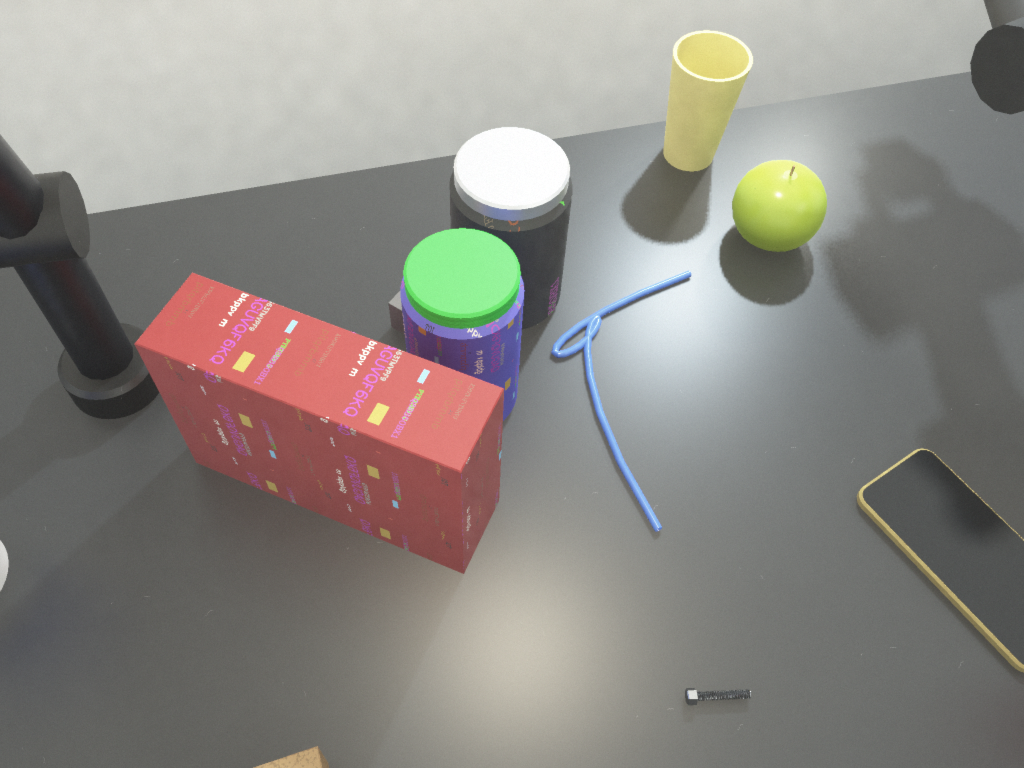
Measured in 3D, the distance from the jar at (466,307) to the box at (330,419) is 114 millimetres.
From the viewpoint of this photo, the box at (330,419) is 531 millimetres away.
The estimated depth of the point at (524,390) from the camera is 724 millimetres.
